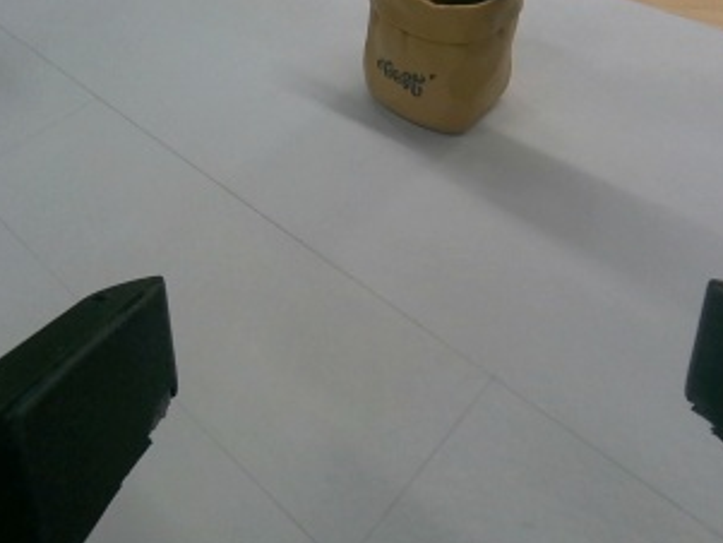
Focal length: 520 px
the spot at (673, 385) or the bag @ (445, 54) nearer camera: the spot at (673, 385)
greater camera distance (the spot at (308, 32), the spot at (335, 311)): the spot at (308, 32)
the spot at (560, 39) camera range: 34.1 centimetres
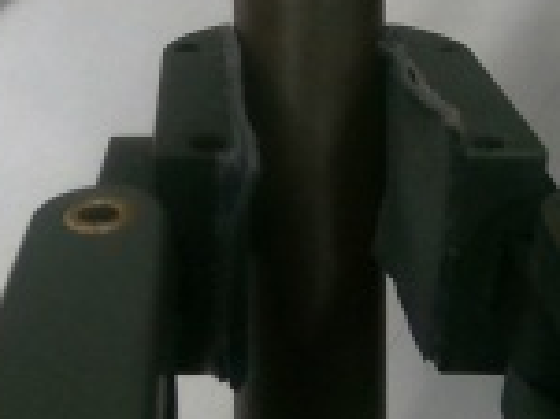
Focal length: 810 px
the spot at (439, 20) or the spot at (254, 309) nearer camera: the spot at (254, 309)
greater camera distance (the spot at (16, 179), the spot at (394, 216)): the spot at (16, 179)
the spot at (157, 261) camera range: 7.3 centimetres
